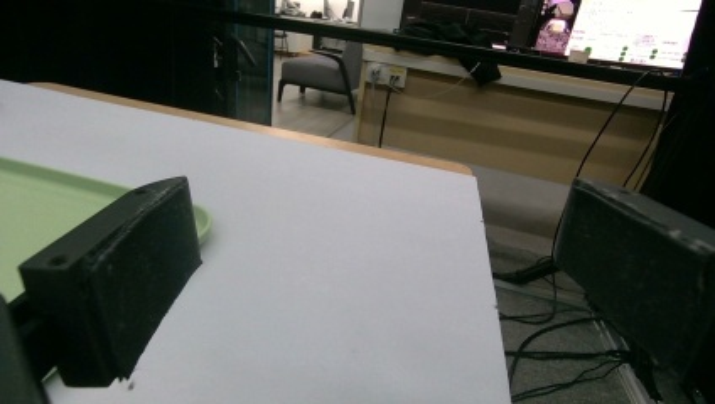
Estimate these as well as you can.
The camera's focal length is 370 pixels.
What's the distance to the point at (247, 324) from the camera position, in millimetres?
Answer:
About 204 millimetres.
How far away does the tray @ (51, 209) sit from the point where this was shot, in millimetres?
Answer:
I'd estimate 274 millimetres.
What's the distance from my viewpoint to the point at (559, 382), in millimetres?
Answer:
1061 millimetres from the camera.
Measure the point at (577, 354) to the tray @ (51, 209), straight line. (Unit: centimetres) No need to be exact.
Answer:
Just about 137 centimetres.
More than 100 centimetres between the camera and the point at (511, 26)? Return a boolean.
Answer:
true
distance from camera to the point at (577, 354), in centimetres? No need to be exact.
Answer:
Around 116 centimetres.
